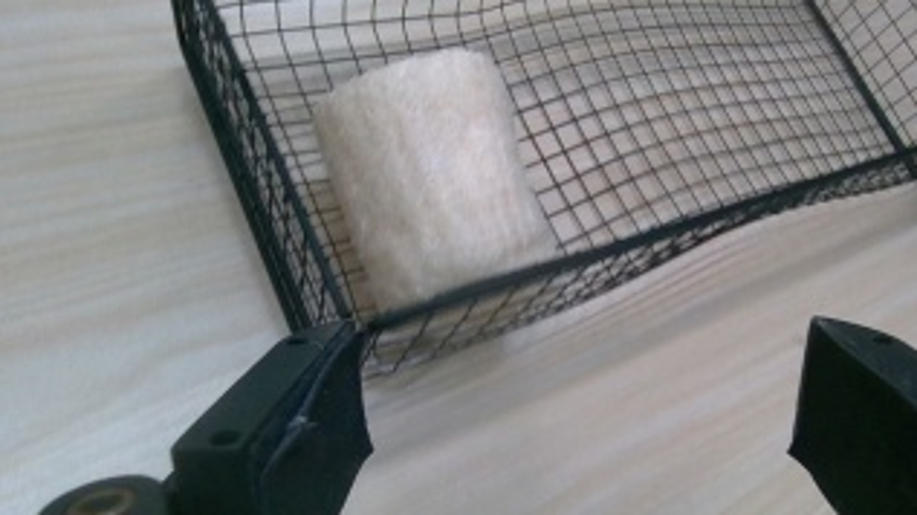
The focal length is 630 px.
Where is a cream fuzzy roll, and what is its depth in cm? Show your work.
Pixel: (446, 221)
Opposite edges: (341, 204), (516, 145)
Span in the image = √((516 - 341)² + (204 - 145)²) = 185 px
Real span ≈ 5.7 cm
Distance = focal length · real span / span in the image = 630 · 5.7 / 185 = 19.4 cm
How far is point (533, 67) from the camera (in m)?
0.29
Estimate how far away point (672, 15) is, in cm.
34.1
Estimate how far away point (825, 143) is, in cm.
35.3
